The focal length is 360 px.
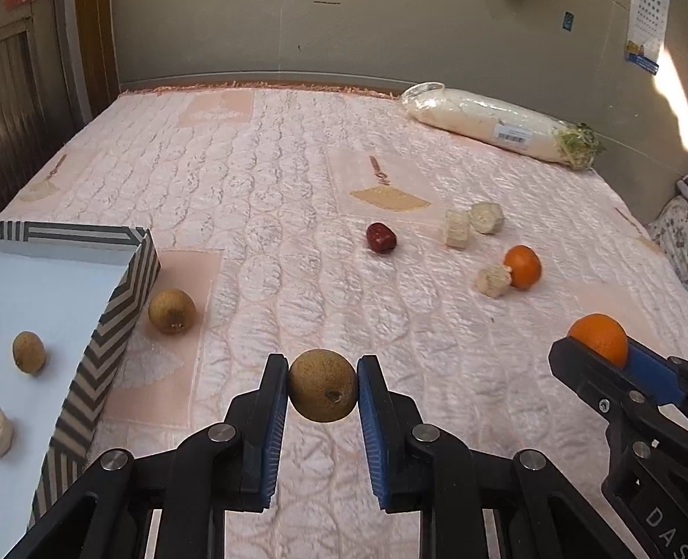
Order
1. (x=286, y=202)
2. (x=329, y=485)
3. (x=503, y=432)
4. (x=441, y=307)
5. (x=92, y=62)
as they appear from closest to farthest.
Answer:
(x=329, y=485) → (x=503, y=432) → (x=441, y=307) → (x=286, y=202) → (x=92, y=62)

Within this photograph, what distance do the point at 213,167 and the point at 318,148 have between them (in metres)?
0.119

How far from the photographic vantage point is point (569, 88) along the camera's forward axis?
681 mm

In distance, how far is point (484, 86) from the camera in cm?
69.5

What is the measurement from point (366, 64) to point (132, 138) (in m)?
0.508

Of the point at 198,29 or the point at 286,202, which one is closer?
the point at 286,202

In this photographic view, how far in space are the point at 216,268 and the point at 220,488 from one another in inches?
7.55

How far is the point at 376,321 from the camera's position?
224mm

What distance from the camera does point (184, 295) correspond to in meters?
0.193

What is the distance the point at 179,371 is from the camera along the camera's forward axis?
18.0 centimetres

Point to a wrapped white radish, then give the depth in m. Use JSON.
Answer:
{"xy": [498, 127], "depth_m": 0.433}

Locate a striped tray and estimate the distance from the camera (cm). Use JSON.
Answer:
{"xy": [116, 309], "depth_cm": 16.7}

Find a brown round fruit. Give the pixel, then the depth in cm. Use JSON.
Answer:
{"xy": [323, 385], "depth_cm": 10.8}

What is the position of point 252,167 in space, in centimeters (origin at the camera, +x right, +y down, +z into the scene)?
(-9.0, -11.2, 33.8)

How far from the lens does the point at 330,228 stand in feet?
0.931

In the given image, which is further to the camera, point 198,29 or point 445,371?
point 198,29

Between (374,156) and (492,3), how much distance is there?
0.564 metres

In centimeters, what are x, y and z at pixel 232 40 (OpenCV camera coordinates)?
(-22.1, -49.4, 58.5)

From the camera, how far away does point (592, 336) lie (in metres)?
0.121

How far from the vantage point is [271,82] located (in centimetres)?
55.6
